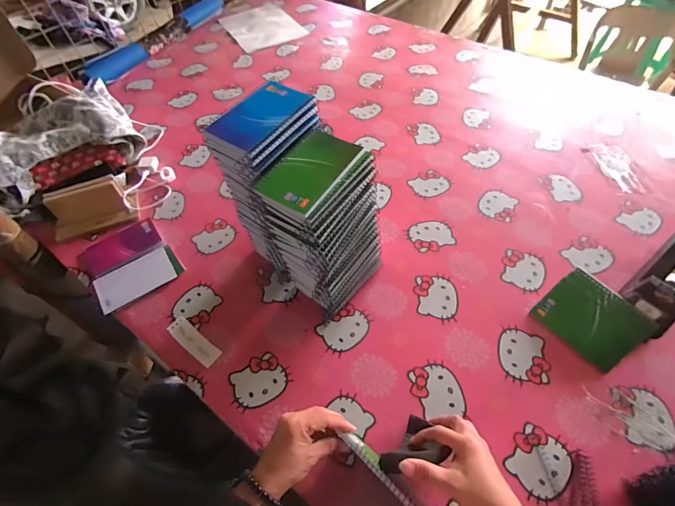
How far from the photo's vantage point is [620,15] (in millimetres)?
1937

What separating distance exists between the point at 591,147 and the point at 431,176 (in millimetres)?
373

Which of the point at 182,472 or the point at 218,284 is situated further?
the point at 182,472

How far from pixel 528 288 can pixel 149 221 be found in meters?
0.729

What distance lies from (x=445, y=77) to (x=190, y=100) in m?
0.703

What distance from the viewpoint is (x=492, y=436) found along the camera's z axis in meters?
0.495

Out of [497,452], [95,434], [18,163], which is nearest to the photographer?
[497,452]

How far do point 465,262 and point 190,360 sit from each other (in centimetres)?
49.3

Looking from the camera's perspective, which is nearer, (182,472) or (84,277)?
(84,277)

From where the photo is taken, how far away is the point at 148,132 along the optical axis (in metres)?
0.937

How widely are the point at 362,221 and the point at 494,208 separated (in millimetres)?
346

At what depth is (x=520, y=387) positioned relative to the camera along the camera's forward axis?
1.748 feet

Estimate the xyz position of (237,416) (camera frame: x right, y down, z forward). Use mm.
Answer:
(-144, 236, 528)

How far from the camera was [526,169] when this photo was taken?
0.784 m

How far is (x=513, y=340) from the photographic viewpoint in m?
0.573

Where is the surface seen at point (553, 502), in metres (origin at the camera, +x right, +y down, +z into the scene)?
(0.266, 0.307, 0.450)

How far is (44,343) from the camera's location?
57.24 inches

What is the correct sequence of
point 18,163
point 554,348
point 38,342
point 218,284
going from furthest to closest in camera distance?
point 38,342 > point 18,163 > point 218,284 > point 554,348

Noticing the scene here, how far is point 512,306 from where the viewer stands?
0.606 m

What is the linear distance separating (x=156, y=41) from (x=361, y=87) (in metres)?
0.679

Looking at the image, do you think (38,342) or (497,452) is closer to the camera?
(497,452)

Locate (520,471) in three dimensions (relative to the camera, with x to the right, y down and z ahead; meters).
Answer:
(0.235, 0.282, 0.472)

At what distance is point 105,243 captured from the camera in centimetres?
72.2
